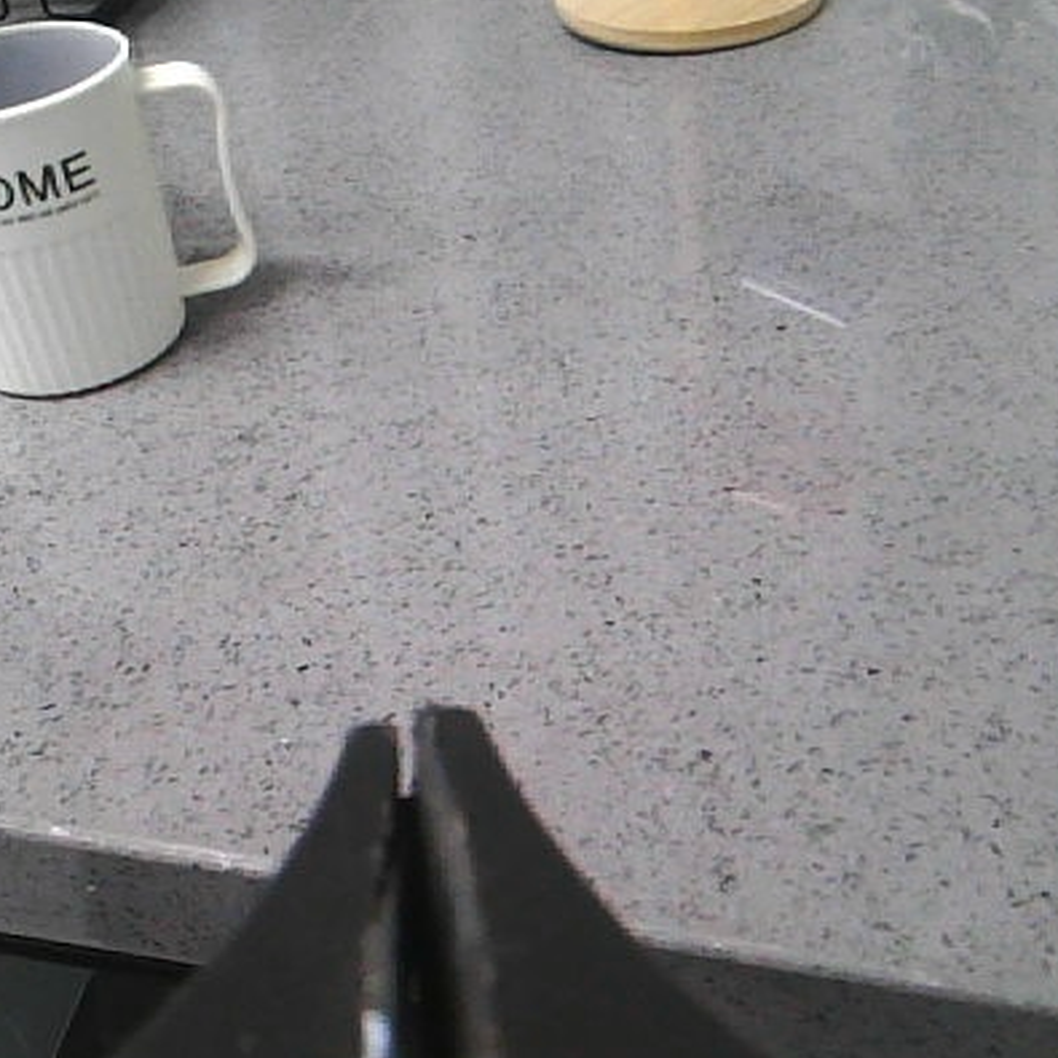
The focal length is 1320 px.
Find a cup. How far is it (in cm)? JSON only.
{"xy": [4, 129], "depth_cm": 37.2}
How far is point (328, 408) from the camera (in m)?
0.406
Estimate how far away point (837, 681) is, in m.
0.294
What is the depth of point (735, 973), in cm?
24.7
